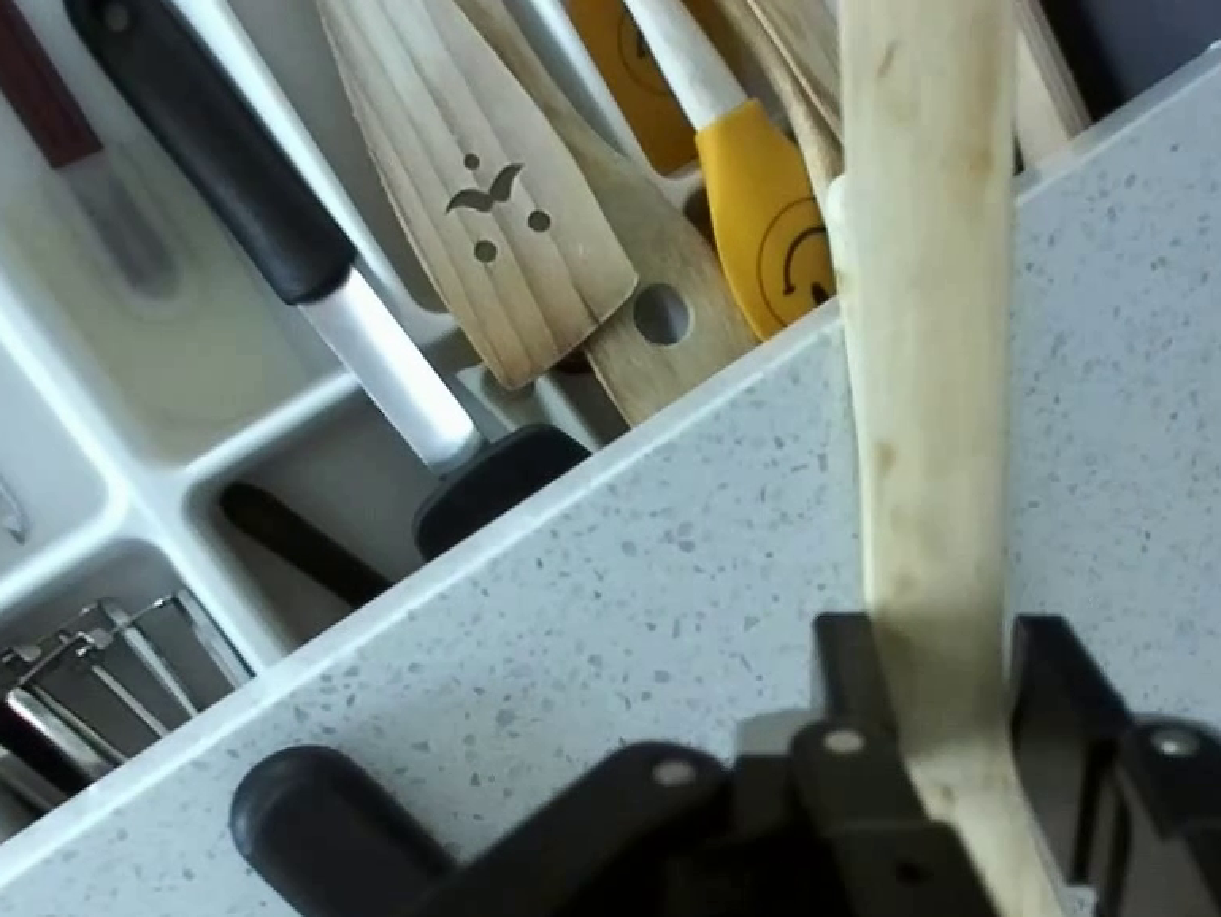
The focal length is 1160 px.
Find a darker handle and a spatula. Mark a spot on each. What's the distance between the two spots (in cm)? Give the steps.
Darker handle: pixel (186, 100), depth ≈ 34.8 cm
Spatula: pixel (503, 219), depth ≈ 36.5 cm
Offset across the image ≈ 9.6 cm
Depth offset = 36.5 - 34.8 = 1.7 cm
Straight-line distance = sqrt(offset across the image^2 + depth offset^2) = sqrt(9.6^2 + 1.7^2) = 9.7 cm
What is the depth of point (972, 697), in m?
0.166
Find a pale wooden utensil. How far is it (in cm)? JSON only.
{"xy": [926, 251], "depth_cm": 14.6}
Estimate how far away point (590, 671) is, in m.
0.280
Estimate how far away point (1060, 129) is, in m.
0.401
